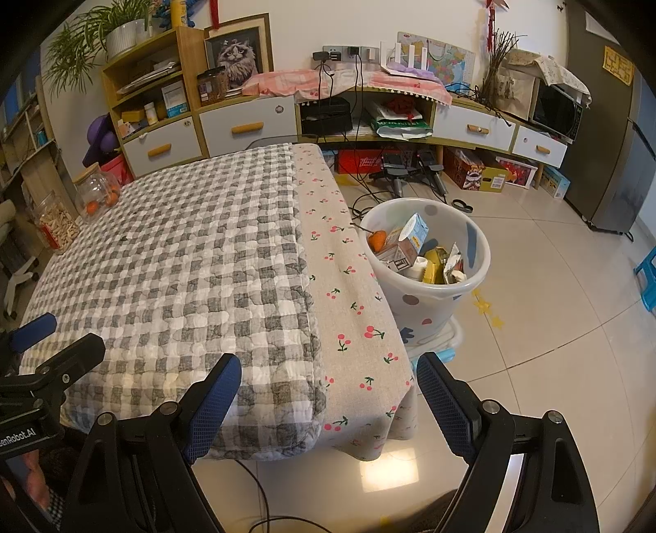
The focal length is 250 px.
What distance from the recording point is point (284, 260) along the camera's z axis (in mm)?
279

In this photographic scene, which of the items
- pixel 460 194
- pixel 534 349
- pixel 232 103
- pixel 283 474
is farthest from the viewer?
pixel 460 194

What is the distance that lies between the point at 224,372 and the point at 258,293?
16.0 cm

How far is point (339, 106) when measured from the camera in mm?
767

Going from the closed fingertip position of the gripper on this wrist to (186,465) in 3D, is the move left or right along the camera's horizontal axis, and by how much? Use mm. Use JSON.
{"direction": "left", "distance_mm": 39}

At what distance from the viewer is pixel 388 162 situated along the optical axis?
871 mm

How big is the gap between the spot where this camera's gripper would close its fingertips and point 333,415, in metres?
0.079

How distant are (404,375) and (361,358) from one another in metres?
0.040

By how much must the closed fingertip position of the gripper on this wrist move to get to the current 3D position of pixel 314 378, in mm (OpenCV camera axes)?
(-13, 35, 63)

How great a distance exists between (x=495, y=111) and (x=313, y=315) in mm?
1217

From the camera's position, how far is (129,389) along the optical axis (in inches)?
6.97

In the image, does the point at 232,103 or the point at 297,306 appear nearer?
the point at 297,306

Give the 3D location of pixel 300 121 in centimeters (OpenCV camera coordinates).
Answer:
(-10.5, -61.4, 78.3)

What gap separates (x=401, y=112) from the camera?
0.833m

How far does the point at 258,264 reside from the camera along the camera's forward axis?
0.902ft

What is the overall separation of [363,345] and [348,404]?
0.176 feet

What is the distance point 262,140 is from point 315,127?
0.203 metres

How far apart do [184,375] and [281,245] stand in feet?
0.591

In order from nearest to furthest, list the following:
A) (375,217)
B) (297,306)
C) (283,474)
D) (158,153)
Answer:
1. (297,306)
2. (375,217)
3. (283,474)
4. (158,153)

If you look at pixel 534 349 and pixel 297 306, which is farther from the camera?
pixel 534 349

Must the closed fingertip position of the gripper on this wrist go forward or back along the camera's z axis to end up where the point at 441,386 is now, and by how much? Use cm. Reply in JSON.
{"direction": "back", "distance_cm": 4.6}

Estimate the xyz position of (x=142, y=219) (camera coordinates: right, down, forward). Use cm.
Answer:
(-35.2, -13.1, 36.8)

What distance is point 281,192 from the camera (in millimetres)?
372

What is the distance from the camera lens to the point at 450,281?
31.0cm

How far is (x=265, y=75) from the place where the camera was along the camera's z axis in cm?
71.4

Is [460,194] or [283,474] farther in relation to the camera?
[460,194]

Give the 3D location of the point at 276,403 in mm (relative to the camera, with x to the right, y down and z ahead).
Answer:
(-41, 89, 179)
